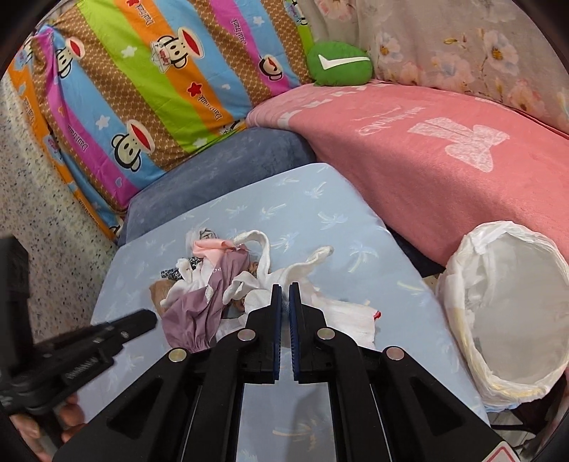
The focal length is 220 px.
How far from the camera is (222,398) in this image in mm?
48

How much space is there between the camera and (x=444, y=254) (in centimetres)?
37.6

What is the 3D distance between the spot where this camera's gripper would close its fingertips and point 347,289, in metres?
0.146

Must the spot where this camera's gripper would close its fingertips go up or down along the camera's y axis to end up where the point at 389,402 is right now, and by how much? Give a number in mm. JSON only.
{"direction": "down", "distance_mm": 17}

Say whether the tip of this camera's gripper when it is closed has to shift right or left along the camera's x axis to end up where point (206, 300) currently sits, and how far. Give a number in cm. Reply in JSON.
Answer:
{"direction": "left", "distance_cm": 8.7}

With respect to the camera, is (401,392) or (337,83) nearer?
(401,392)

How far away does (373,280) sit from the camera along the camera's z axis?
0.817 feet

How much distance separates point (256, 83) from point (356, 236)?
3.154ft

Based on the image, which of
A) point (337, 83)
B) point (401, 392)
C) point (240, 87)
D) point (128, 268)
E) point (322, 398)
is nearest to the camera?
point (401, 392)

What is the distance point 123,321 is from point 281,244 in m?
0.249

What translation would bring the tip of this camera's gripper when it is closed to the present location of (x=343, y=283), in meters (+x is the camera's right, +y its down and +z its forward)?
(0.070, 0.018, 0.131)

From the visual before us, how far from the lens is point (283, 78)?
35.91 inches

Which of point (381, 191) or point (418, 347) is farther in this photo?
point (381, 191)

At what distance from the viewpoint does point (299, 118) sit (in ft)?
2.205

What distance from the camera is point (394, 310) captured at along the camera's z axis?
0.703 ft

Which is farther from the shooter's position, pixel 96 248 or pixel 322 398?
pixel 96 248

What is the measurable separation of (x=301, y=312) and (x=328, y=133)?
0.574 m

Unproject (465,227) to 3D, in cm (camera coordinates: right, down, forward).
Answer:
(32.8, -2.1, 30.4)

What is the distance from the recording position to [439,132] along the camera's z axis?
1.188ft

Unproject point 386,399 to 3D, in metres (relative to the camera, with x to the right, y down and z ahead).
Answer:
(0.034, 0.054, 0.054)

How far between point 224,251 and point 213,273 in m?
0.043

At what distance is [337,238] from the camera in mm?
313

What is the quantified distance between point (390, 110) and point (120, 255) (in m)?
0.915

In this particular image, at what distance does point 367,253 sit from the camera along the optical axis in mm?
280

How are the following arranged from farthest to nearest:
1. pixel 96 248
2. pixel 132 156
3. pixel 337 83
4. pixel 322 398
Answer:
pixel 337 83, pixel 132 156, pixel 96 248, pixel 322 398

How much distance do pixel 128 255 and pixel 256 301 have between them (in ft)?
1.820

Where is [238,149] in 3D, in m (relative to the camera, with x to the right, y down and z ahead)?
(-0.183, -0.343, 0.783)
